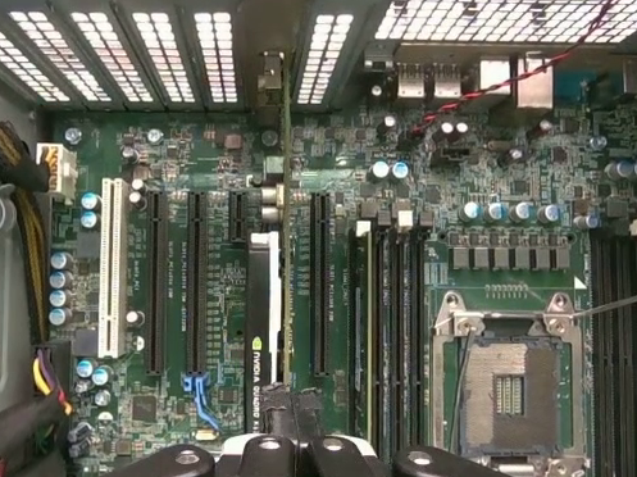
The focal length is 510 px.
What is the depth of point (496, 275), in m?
0.25
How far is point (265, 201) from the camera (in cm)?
19.5
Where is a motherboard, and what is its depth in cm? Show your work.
Position in the image: (355, 258)
Edges: (50, 295), (627, 295)
Size in the image = 627 - 50 = 577 px
True size ≈ 28.8 cm
Depth = focal length * true size / size in the image = 510 * 28.8 / 577 = 25.5 cm
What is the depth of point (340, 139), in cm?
25.8
